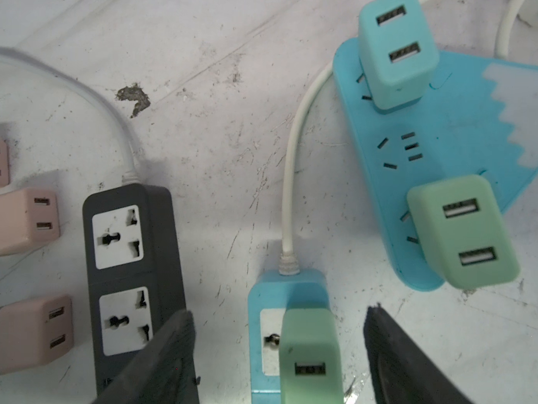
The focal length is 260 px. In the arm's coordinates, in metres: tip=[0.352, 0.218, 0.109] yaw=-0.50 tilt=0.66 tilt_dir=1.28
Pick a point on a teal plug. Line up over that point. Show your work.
Teal plug: at (398, 52)
Where the gripper would land: (290, 283)
Offset right in the image ≈ 0.056 m
Offset up in the image ≈ 0.104 m
Image right, in the arm's axes = (cos(yaw), sin(yaw)) = (cos(-0.50), sin(-0.50)) = (0.878, -0.479)
Image up, in the arm's axes = (-sin(yaw), cos(yaw)) = (0.479, 0.878)
Move = offset right × image right + offset up × image up = 0.056 × (0.878, -0.479) + 0.104 × (0.479, 0.878) = (0.099, 0.064) m
Target = tip + move = (0.352, 0.218) + (0.099, 0.064) = (0.451, 0.282) m
Distance to move = √(0.099² + 0.064²) = 0.118 m
Lined up before the move (within 0.02 m)? 0.118 ≥ 0.02, so no
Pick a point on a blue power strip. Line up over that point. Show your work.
Blue power strip: at (496, 115)
Where the gripper would land: (290, 283)
Offset right in the image ≈ 0.115 m
Offset up in the image ≈ 0.086 m
Image right, in the arm's axes = (cos(yaw), sin(yaw)) = (cos(-0.50), sin(-0.50)) = (0.878, -0.479)
Image up, in the arm's axes = (-sin(yaw), cos(yaw)) = (0.479, 0.878)
Move = offset right × image right + offset up × image up = 0.115 × (0.878, -0.479) + 0.086 × (0.479, 0.878) = (0.142, 0.020) m
Target = tip + move = (0.352, 0.218) + (0.142, 0.020) = (0.494, 0.238) m
Distance to move = √(0.142² + 0.020²) = 0.143 m
Lined up before the move (within 0.02 m)? 0.143 ≥ 0.02, so no
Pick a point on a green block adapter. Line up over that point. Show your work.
Green block adapter: at (463, 236)
Where the gripper would land: (290, 283)
Offset right in the image ≈ 0.074 m
Offset up in the image ≈ 0.027 m
Image right, in the arm's axes = (cos(yaw), sin(yaw)) = (cos(-0.50), sin(-0.50)) = (0.878, -0.479)
Image up, in the arm's axes = (-sin(yaw), cos(yaw)) = (0.479, 0.878)
Move = offset right × image right + offset up × image up = 0.074 × (0.878, -0.479) + 0.027 × (0.479, 0.878) = (0.078, -0.012) m
Target = tip + move = (0.352, 0.218) + (0.078, -0.012) = (0.430, 0.206) m
Distance to move = √(0.078² + (-0.012)²) = 0.079 m
Lined up before the move (within 0.02 m)? 0.079 ≥ 0.02, so no
